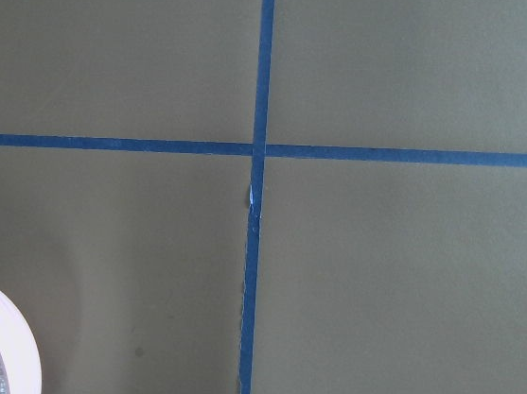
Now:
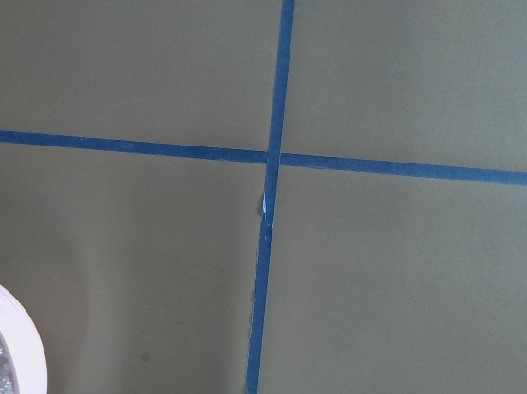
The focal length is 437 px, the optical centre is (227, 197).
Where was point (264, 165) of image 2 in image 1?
[250, 157]
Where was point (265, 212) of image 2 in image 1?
[252, 203]
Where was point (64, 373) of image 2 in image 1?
[60, 371]
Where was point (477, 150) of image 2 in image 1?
[462, 133]
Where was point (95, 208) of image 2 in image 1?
[84, 206]
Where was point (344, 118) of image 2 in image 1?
[328, 107]
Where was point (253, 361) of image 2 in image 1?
[245, 352]
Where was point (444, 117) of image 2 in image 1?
[428, 102]
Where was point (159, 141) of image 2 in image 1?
[145, 137]
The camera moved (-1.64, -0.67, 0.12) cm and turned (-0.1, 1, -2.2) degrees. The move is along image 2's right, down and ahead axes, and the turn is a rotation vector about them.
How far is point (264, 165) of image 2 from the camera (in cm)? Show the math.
Same point in image 1: (250, 157)
Lens distortion: small
Corrected for the turn = (250, 157) rotated by (0.1, -1, 2.2) degrees = (244, 157)
Parallax in x = 244 - 264 = -20 px
Pixels from centre = 244 - 227 = 17 px
Depth = (focal length * move right - pixels from centre * move ahead) / parallax = (437 * (-1.64) - 17 * 0.12) / (-20) = (-716.68 - 2.04) / (-20) = -718.72 / (-20) = 35.9 cm
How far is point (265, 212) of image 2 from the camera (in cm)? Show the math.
Same point in image 1: (252, 203)
Lens distortion: small
Corrected for the turn = (252, 203) rotated by (0.1, -1, 2.2) degrees = (244, 203)
Parallax in x = 244 - 265 = -21 px
Pixels from centre = 244 - 227 = 17 px
Depth = (focal length * move right - pixels from centre * move ahead) / parallax = (437 * (-1.64) - 17 * 0.12) / (-21) = (-716.68 - 2.04) / (-21) = -718.72 / (-21) = 34.2 cm
